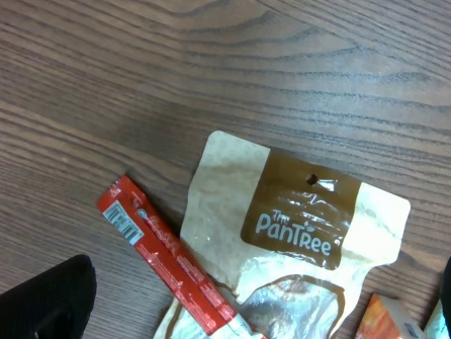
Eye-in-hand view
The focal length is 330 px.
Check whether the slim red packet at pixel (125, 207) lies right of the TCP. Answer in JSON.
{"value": false}
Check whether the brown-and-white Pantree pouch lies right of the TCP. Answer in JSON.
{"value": true}
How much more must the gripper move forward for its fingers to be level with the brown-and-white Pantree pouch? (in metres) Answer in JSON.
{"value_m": 0.106}
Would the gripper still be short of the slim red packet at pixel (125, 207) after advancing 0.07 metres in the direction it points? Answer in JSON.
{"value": true}
